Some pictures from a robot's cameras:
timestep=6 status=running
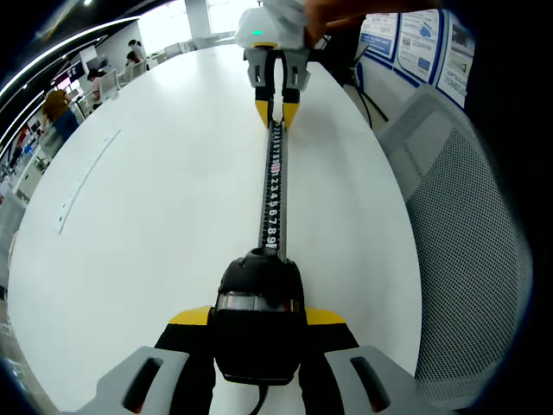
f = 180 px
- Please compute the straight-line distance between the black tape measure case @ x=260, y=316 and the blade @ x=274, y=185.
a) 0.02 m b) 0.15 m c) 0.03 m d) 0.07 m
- b
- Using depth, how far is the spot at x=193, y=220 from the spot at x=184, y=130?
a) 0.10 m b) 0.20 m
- b
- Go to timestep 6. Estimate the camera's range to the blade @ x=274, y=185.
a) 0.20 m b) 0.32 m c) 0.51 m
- a
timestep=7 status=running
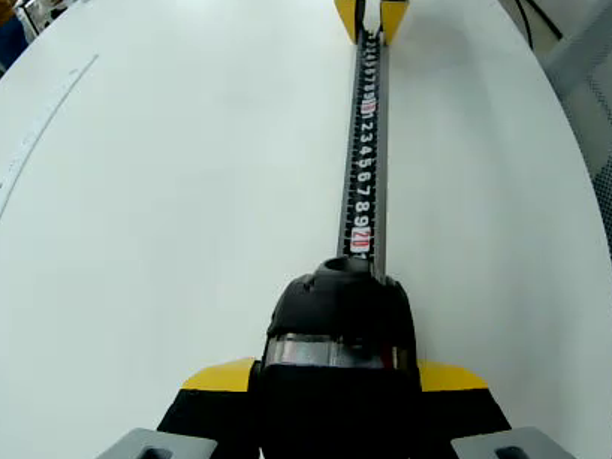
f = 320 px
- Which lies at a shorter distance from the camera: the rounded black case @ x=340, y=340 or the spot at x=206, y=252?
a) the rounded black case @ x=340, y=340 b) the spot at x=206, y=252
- a
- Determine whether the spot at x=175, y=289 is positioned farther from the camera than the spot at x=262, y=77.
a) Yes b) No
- b
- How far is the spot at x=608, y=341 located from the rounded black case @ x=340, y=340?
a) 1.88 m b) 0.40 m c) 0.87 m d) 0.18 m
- d
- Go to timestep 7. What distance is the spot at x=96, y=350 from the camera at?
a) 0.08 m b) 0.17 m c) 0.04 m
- b
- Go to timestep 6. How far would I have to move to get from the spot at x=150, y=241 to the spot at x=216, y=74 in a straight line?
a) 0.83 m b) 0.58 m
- b
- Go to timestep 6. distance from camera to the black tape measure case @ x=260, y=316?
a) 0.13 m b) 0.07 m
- b
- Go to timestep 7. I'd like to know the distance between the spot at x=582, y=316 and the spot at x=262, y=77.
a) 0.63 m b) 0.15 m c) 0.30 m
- c
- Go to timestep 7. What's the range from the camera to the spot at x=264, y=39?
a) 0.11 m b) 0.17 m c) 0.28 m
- c
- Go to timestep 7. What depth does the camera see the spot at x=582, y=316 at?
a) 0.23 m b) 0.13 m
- b
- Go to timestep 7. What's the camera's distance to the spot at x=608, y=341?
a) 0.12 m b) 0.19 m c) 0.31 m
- a
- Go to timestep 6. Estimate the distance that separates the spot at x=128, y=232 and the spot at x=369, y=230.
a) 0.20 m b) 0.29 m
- b
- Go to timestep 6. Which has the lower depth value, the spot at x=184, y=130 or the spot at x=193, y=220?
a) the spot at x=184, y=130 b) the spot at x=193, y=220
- b
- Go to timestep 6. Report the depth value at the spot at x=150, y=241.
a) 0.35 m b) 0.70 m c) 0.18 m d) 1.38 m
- c
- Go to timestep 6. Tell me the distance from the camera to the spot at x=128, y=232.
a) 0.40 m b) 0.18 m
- b
